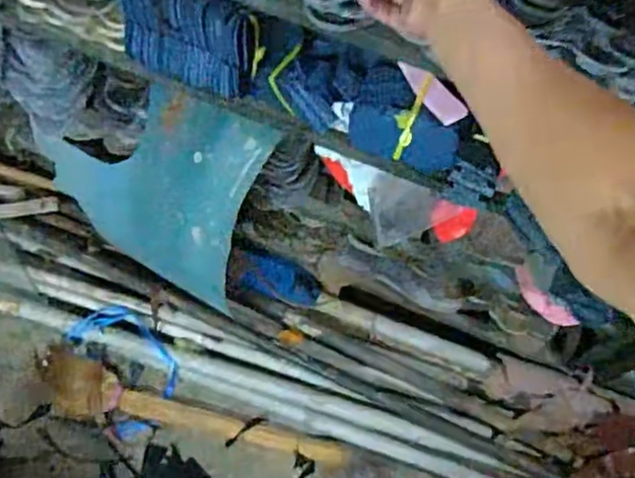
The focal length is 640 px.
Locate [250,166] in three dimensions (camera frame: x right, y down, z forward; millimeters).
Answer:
(-105, -114, 1011)

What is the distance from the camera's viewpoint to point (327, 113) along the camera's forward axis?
0.869m

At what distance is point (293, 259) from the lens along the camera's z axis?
135.4 centimetres

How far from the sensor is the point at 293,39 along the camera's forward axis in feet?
2.724

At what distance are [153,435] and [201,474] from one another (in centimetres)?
13.7

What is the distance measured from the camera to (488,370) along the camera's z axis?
1320 millimetres

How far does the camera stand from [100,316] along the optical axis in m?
1.408

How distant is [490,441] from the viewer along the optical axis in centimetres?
133.6

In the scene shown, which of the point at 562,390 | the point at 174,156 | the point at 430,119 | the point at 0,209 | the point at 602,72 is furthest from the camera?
the point at 0,209

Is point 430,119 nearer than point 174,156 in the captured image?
Yes

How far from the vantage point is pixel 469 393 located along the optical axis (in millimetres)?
1351

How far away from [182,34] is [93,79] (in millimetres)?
346

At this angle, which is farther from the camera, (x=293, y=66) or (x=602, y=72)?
(x=293, y=66)

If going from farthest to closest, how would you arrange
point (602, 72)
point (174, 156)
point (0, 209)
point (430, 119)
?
1. point (0, 209)
2. point (174, 156)
3. point (430, 119)
4. point (602, 72)

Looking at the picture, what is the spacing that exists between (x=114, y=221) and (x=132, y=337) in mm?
260

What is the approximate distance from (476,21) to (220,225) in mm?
672

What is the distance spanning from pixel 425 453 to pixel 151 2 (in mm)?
1055

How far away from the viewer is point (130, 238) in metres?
1.339

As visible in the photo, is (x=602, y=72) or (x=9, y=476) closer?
(x=602, y=72)

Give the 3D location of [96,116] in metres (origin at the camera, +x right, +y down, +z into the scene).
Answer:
(-0.397, -0.220, 1.151)

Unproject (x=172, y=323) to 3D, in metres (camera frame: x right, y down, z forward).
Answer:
(-0.317, 0.184, 1.397)

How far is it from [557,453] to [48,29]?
47.59 inches

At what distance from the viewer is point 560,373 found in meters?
1.250
